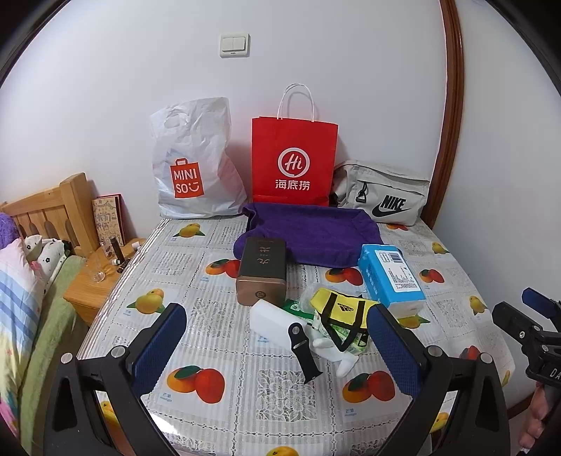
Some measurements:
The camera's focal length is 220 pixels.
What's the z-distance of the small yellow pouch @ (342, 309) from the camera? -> 29.2 cm
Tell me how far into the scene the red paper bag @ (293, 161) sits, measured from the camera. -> 55.1 cm
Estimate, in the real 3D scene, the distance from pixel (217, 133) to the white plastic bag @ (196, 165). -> 9.0 cm
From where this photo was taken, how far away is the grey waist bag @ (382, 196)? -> 58.7 cm
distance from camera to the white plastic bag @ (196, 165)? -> 46.5 cm
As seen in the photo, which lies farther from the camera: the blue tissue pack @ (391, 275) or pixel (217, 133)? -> pixel (217, 133)
